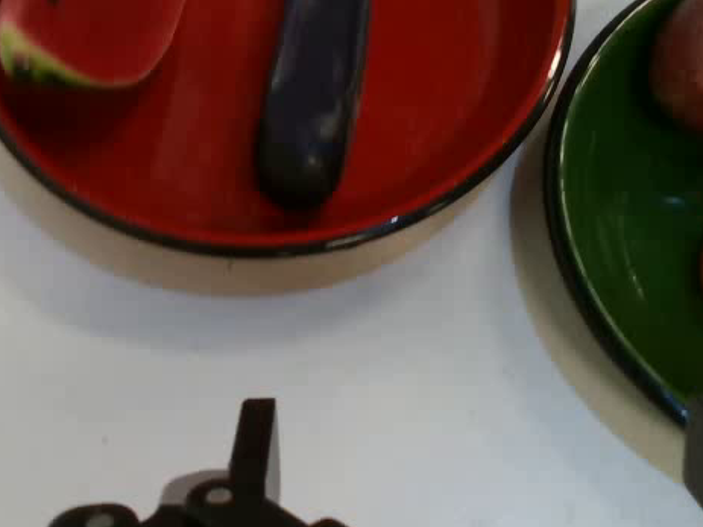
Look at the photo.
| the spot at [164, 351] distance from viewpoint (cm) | 34.3 |
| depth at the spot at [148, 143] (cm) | 37.4 |
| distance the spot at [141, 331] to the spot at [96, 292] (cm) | 2.5 |
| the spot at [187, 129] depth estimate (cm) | 37.7 |
